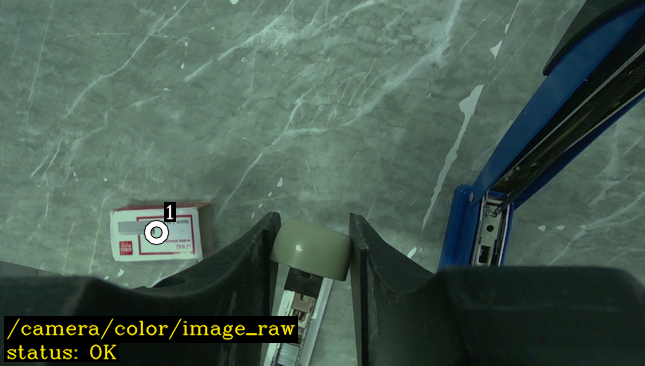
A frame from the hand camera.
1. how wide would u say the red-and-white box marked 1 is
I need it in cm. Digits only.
4.0
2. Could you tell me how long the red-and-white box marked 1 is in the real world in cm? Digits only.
7.2
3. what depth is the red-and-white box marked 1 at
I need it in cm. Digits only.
22.8
